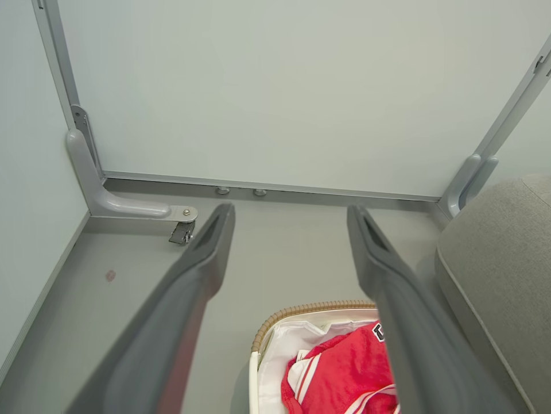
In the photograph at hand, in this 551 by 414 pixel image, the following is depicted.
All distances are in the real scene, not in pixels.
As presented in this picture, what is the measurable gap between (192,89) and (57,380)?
54.3 cm

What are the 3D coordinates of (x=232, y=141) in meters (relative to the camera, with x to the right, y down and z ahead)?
(-0.097, -0.152, 0.641)

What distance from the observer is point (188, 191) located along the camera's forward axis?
30.49 inches

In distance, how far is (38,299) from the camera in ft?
1.368

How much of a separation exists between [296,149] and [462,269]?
1.420ft

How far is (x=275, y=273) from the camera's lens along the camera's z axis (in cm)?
62.7

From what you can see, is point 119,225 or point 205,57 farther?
point 119,225

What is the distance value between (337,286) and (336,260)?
74mm

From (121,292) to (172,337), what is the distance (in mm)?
563

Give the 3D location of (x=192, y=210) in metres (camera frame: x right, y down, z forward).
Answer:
(-0.182, 0.007, 0.622)

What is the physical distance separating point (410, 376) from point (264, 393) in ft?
1.344

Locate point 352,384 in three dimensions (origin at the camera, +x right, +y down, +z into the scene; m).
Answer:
(0.111, 0.255, 0.399)

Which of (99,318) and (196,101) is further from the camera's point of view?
(196,101)

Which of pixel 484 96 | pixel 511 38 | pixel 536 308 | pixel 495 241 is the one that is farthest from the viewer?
pixel 484 96

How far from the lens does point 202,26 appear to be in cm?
47.8

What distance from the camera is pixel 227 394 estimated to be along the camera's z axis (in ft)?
1.463

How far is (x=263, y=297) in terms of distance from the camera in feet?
1.897

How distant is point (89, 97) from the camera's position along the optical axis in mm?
539

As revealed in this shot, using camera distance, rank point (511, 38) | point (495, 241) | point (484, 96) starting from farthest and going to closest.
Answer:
point (484, 96)
point (511, 38)
point (495, 241)

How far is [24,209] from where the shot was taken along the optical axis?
0.372m

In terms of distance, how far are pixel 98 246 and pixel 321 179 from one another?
0.550m

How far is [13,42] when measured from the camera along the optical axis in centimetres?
31.3

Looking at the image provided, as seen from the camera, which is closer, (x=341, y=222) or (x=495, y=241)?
(x=495, y=241)
